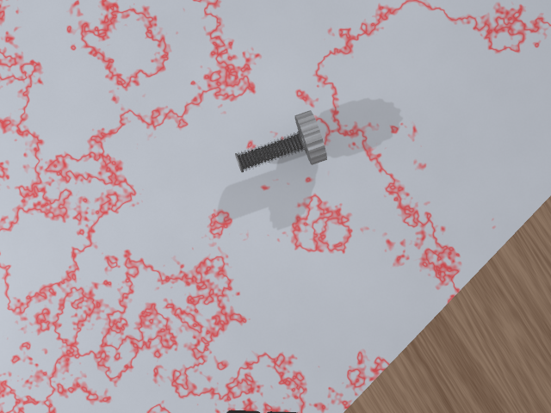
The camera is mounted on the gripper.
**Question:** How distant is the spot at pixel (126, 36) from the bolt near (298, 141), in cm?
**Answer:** 9.9

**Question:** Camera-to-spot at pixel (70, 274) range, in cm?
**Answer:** 25.7

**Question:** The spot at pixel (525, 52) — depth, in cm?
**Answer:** 25.2

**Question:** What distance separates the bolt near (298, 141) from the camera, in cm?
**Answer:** 23.8

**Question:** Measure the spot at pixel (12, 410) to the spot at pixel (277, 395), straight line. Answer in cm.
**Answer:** 13.1

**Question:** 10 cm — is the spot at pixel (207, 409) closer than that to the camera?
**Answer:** no

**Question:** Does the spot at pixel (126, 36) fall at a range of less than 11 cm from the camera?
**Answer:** no

